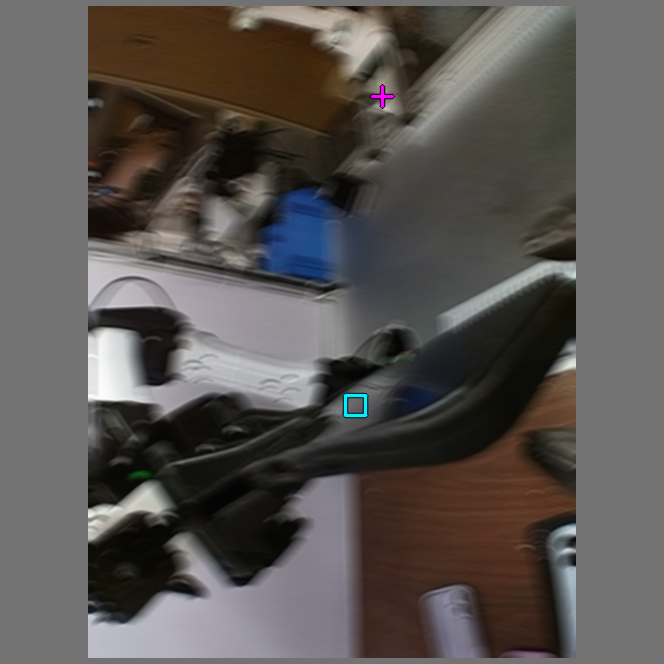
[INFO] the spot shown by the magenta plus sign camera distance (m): 0.82
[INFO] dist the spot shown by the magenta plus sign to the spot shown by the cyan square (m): 0.83
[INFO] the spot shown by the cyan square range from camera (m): 0.17
